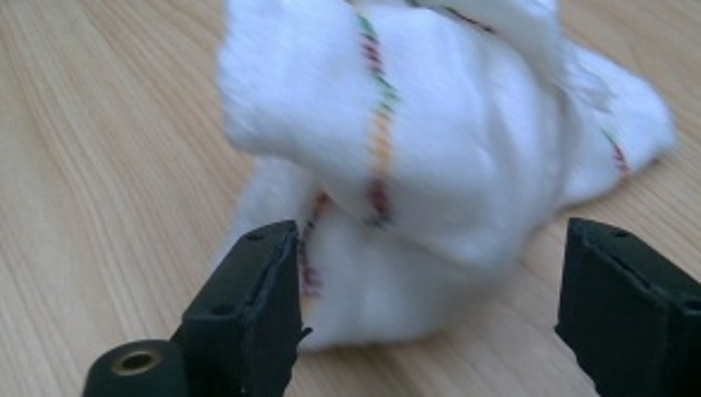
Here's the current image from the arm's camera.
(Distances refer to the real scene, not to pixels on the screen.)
### Please estimate how far the spot at pixel (163, 3) lies from the spot at pixel (39, 13).
Approximately 5.1 centimetres.

### Is it the spot at pixel (163, 3) or the spot at pixel (242, 314) that's closer to the camera?
The spot at pixel (242, 314).

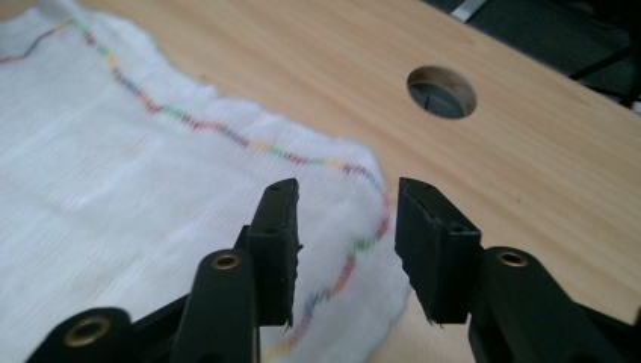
### Please estimate how far the spot at pixel (640, 180) lies from the spot at pixel (333, 61).
Approximately 21.1 centimetres.

### Is it the spot at pixel (333, 61) or the spot at pixel (210, 108) that's closer to the camera?
The spot at pixel (210, 108).

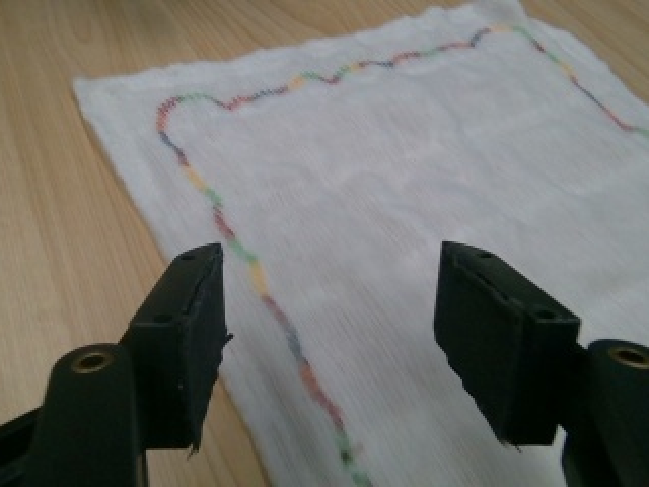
### Please estimate how far the spot at pixel (303, 378) lies from the spot at pixel (254, 234).
Approximately 5.9 centimetres.

### Is it the spot at pixel (526, 416) or the spot at pixel (481, 218) that's closer to the camera?
The spot at pixel (526, 416).

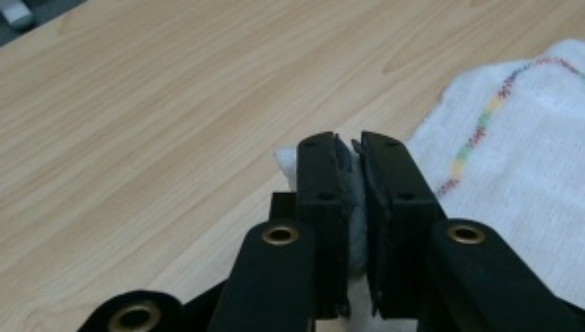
### Please estimate how far the spot at pixel (75, 305) lies from the spot at pixel (546, 152).
Approximately 21.1 centimetres.

### Is it the spot at pixel (65, 317) or the spot at pixel (99, 142) that's closer to the camera?
The spot at pixel (65, 317).

